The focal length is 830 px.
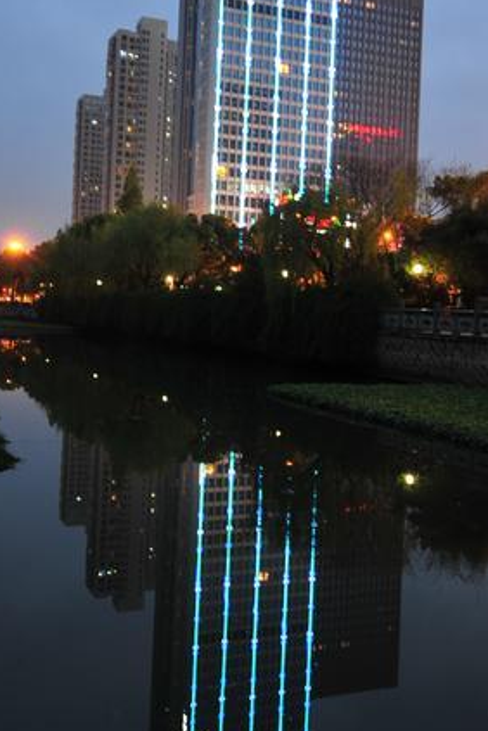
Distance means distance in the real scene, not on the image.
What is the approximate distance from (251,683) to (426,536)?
385 cm

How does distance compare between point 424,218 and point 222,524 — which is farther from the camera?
point 424,218

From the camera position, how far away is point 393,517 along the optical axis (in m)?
9.46

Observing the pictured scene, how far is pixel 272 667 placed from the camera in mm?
5587

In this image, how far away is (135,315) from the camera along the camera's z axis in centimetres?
5545

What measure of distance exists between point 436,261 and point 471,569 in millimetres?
28959

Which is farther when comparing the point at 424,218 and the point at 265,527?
the point at 424,218

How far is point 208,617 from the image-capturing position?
642 cm

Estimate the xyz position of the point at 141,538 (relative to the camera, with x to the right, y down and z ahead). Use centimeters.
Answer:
(-104, 173, 847)

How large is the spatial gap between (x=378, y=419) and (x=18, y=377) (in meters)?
13.7

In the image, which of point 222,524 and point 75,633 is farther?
point 222,524

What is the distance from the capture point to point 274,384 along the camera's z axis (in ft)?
87.4

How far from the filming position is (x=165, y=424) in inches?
676

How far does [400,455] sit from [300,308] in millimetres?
20830

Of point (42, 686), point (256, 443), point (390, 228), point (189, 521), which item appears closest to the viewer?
point (42, 686)

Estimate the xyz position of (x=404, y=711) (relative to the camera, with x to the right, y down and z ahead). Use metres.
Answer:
(0.93, 2.00, 4.99)

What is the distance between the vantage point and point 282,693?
17.1 ft

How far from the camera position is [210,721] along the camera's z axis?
4810mm

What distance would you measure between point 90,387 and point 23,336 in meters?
34.4

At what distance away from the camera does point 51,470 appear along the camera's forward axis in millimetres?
11661

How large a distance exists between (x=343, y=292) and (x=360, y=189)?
11.3 metres

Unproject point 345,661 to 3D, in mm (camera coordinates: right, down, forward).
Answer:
(676, 1966, 5700)

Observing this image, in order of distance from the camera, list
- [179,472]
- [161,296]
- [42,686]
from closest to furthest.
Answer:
[42,686], [179,472], [161,296]
